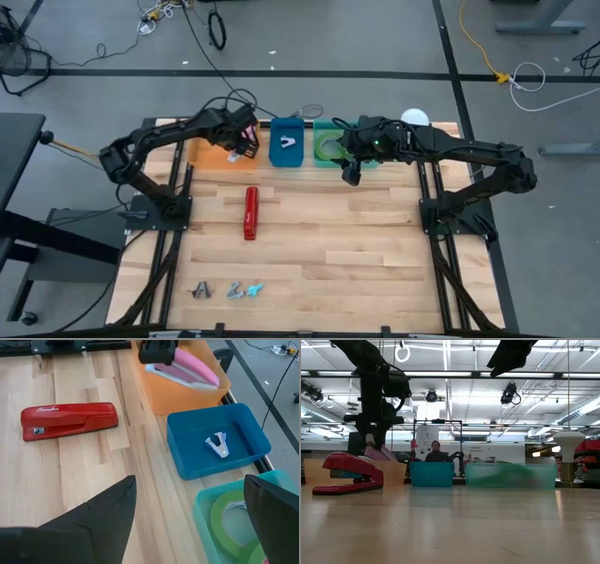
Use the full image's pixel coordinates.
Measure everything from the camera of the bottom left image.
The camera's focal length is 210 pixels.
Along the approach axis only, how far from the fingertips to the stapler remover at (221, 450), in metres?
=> approx. 0.327 metres
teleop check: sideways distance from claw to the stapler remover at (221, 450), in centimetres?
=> right by 9.4 centimetres
